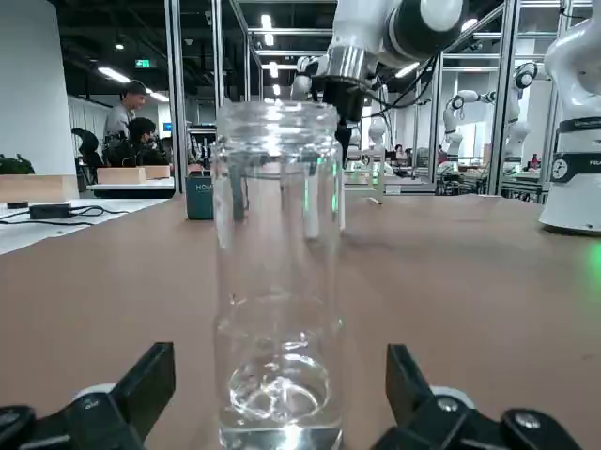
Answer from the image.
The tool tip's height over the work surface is 6.1 centimeters.
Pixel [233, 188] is 13.0 centimeters above the work surface.
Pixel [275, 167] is 13.7 centimeters above the work surface.
